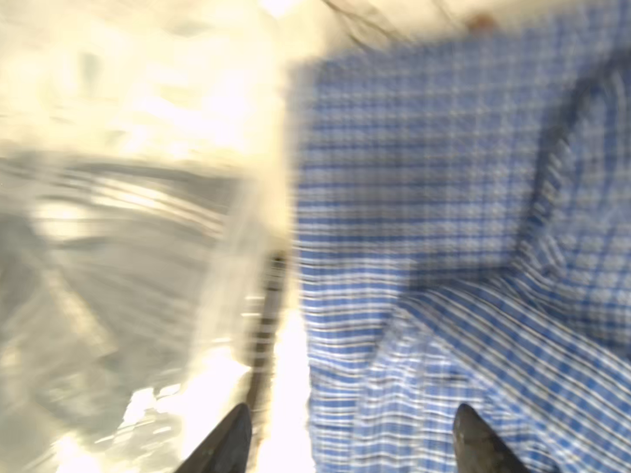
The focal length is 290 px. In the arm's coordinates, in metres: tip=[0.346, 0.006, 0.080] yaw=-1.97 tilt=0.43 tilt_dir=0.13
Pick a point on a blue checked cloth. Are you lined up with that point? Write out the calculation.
Blue checked cloth: pixel (539, 190)
Where the gripper would land: (379, 365)
Gap right in the image ≈ 0.063 m
Gap up in the image ≈ 0.073 m
Image right, in the arm's axes = (cos(yaw), sin(yaw)) = (cos(-1.97), sin(-1.97)) = (-0.389, -0.921)
Image up, in the arm's axes = (-sin(yaw), cos(yaw)) = (0.921, -0.389)
Move = gap right × image right + gap up × image up = 0.063 × (-0.389, -0.921) + 0.073 × (0.921, -0.389) = (0.043, -0.086) m
Goal = tip + move = (0.346, 0.006) + (0.043, -0.086) = (0.389, -0.080) m
Distance to move = √(0.043² + (-0.086)²) = 0.096 m
Lined up (within 0.02 m)? 0.096 ≥ 0.02, so no
